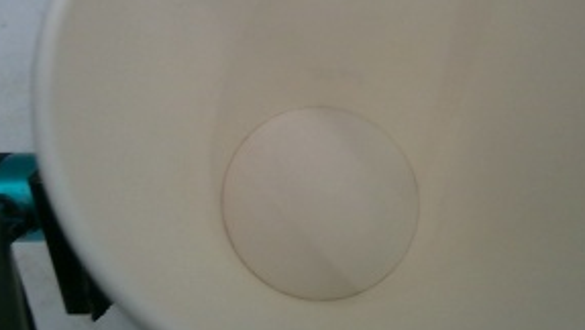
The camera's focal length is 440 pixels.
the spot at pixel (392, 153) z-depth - 4.6 inches
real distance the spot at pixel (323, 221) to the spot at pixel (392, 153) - 1.0 inches
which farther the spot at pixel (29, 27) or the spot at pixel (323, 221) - the spot at pixel (29, 27)
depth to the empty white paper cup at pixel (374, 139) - 4.6 inches
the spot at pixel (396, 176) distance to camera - 4.6 inches
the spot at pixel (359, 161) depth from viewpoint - 4.6 inches
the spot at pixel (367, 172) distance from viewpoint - 4.6 inches
